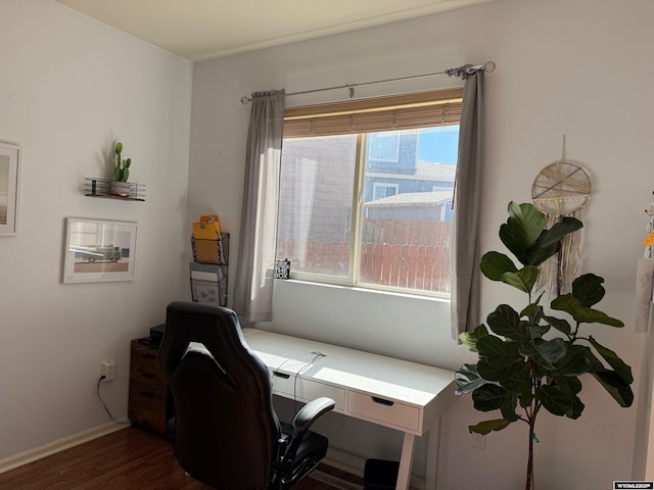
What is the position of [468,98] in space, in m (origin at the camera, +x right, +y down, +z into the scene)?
(0.73, -0.76, 2.39)

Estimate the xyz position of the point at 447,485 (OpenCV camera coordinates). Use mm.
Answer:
(650, 1304, 2508)

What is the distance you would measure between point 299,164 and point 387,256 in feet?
2.93

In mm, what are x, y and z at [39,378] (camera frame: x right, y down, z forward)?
(-1710, 793, 2752)

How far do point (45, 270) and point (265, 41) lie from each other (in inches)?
78.6

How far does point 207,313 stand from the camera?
171 cm

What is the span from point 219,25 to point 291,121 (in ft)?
2.40

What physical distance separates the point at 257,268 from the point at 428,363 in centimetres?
124

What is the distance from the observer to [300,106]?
3.04 metres

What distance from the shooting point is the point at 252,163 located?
3.11 meters

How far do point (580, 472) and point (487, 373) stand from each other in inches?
33.5

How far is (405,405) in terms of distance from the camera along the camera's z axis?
6.63 ft

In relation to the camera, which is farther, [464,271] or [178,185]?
[178,185]

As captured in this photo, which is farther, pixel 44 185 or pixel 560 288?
pixel 44 185

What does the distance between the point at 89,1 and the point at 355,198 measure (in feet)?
6.25

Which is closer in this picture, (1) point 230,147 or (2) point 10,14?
(2) point 10,14

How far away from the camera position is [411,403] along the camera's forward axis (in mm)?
2000

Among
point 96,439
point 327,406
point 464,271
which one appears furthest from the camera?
point 96,439

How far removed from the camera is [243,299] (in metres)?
3.15

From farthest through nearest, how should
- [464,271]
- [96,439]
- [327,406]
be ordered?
[96,439]
[464,271]
[327,406]

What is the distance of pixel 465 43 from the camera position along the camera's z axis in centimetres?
247

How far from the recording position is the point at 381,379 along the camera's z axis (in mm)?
2281

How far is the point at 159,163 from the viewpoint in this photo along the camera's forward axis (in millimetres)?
3359
